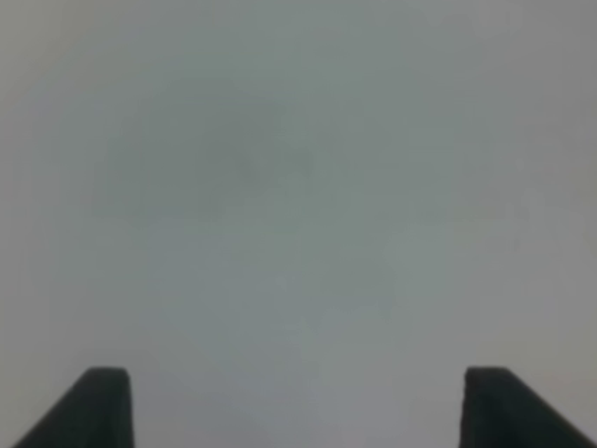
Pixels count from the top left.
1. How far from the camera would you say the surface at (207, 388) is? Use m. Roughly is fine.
It's roughly 0.37 m from the lens.
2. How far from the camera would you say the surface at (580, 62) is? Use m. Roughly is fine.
It's roughly 0.49 m from the lens.
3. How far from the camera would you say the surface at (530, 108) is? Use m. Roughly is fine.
It's roughly 0.47 m from the lens.
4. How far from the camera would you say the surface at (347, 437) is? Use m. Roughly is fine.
It's roughly 0.36 m from the lens.
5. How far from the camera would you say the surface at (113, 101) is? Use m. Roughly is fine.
It's roughly 0.44 m from the lens.
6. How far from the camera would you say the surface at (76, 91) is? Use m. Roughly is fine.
It's roughly 0.45 m from the lens.
